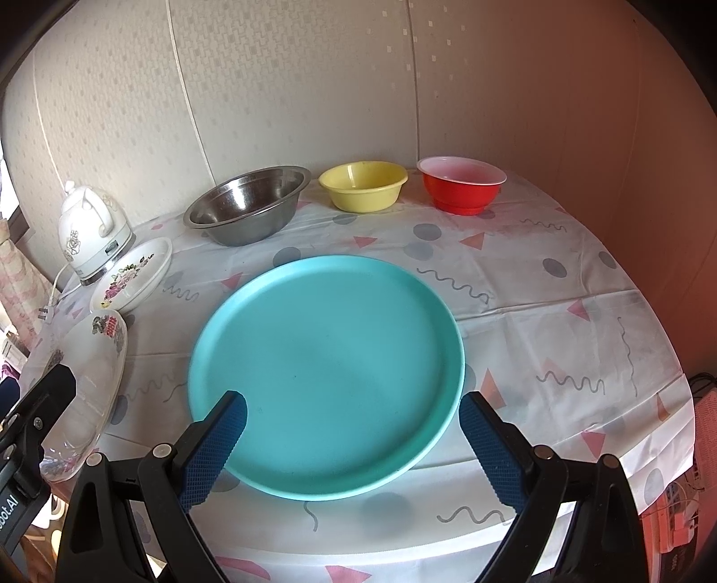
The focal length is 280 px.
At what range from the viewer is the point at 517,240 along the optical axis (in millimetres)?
268

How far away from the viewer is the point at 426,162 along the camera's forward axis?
1.057 feet

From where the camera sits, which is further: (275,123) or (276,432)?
(275,123)

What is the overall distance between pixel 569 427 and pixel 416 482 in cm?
11.4

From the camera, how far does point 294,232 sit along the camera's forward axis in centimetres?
31.3

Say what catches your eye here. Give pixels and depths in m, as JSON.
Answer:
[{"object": "steel bowl", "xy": [247, 206], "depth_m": 0.375}, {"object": "patterned tablecloth", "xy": [560, 314], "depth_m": 0.196}, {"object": "teal plate", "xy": [326, 375], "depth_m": 0.187}]

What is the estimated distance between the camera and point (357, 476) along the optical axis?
0.457ft

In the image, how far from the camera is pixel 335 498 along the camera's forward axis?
12.7 centimetres

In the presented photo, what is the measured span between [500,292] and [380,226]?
15.4cm

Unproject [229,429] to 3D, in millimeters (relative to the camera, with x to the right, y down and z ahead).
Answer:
(-47, 44, 91)

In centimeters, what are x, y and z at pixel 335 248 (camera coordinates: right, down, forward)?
(-1.8, -6.8, 28.2)

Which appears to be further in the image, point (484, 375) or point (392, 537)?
point (484, 375)

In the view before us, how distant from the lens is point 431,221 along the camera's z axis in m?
0.302

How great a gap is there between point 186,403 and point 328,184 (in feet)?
1.005

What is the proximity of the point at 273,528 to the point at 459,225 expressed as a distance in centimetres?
33.2

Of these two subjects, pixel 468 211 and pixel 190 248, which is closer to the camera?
pixel 468 211

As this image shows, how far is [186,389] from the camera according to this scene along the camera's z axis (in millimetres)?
188

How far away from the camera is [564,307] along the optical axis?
0.658 ft
